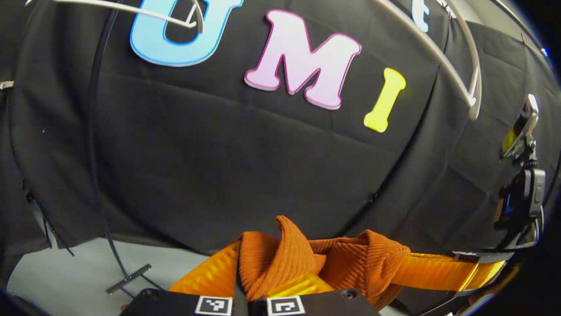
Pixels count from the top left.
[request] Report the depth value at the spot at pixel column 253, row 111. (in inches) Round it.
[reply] 24
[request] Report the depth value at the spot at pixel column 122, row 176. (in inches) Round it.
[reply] 22
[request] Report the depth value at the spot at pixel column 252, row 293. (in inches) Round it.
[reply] 3
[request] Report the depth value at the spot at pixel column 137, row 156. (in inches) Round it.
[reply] 22
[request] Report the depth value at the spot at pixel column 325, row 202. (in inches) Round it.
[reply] 37
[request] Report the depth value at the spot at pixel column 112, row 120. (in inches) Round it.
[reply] 19
